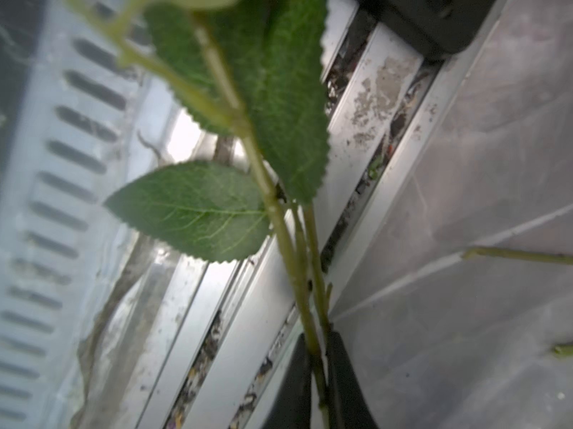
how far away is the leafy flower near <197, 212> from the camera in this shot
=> I'd say 81 mm.
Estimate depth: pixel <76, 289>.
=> Roughly 100 mm.
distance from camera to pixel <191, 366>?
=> I'd say 117 mm.
